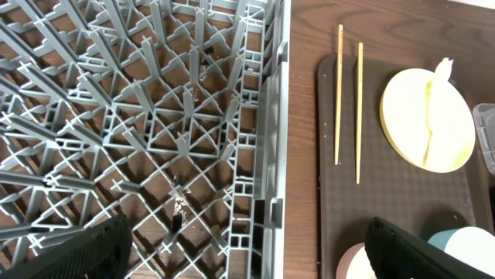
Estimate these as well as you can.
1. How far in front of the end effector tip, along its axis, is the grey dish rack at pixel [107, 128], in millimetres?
223
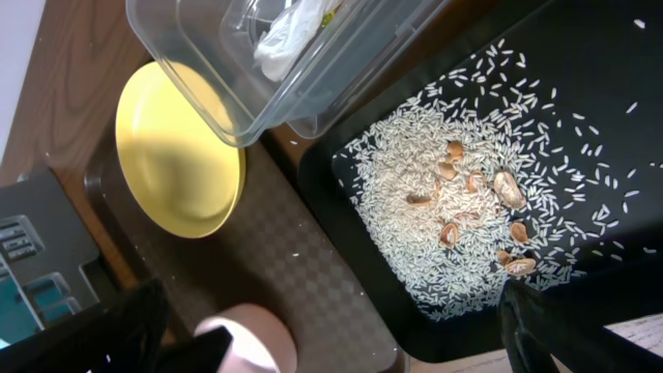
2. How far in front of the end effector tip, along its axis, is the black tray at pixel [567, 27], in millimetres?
146
